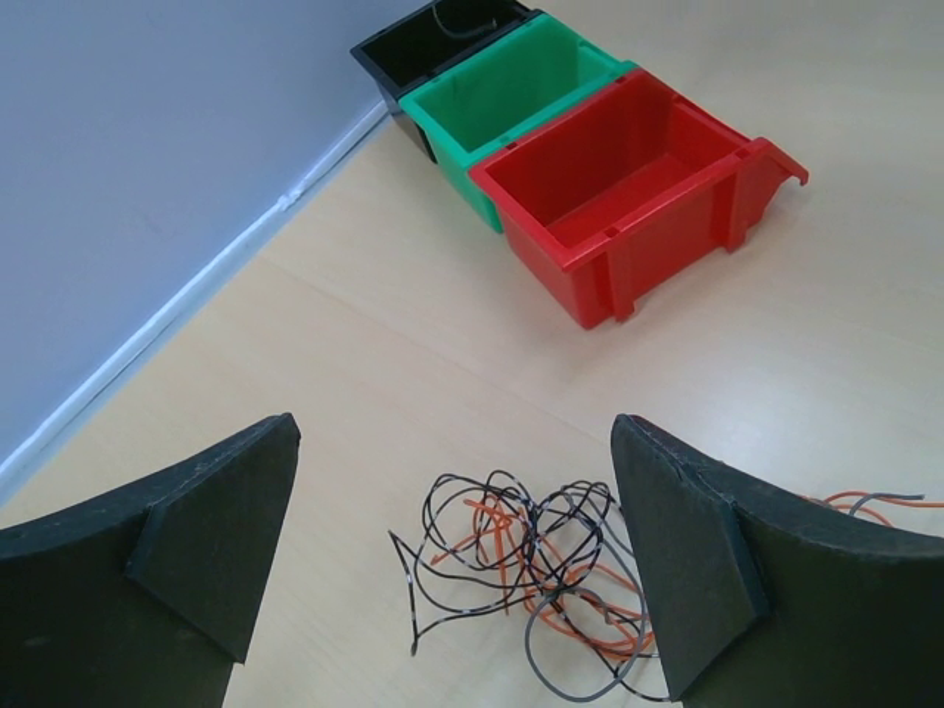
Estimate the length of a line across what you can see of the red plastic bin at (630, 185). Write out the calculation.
Actual size ≈ 13.1 cm
Edge pixels: (590, 100), (692, 262)
Size in pixels = √((692 - 590)² + (262 - 100)²) = 191 px
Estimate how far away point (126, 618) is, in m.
0.077
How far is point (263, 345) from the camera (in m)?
0.467
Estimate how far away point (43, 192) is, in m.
0.423
